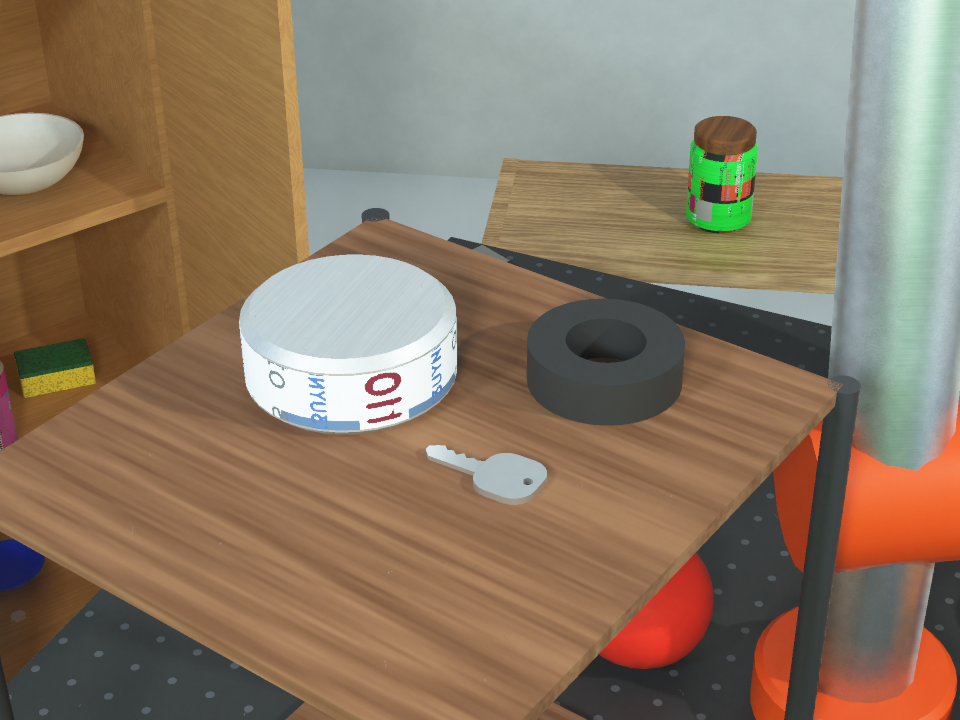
Q1. Tell me the distance from the viewpoint to the key at (496, 474). Answer in millimetres. Answer in JSON.
A1. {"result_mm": 627}

Q2. Tell me the distance from the viewpoint to the can at (349, 344). Answer in millimetres. Answer in JSON.
A2. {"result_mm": 641}

Q3. Tell me the distance from the viewpoint to pixel (804, 638). Answer in millimetres. Answer in JSON.
A3. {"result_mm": 748}

Q4. Tell me the distance from the viewpoint to pixel (233, 567). Answer in millimetres. Answer in JSON.
A4. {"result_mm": 589}

Q5. Tell me the distance from the viewpoint to pixel (393, 642). Answer in millimetres. Answer in JSON.
A5. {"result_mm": 558}

Q6. Tell me the distance from the viewpoint to pixel (553, 128). Answer in millimetres. Answer in JSON.
A6. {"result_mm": 3227}

Q7. Give me the depth of pixel (770, 537). Answer in millimetres. Answer in JSON.
A7. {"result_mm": 1008}

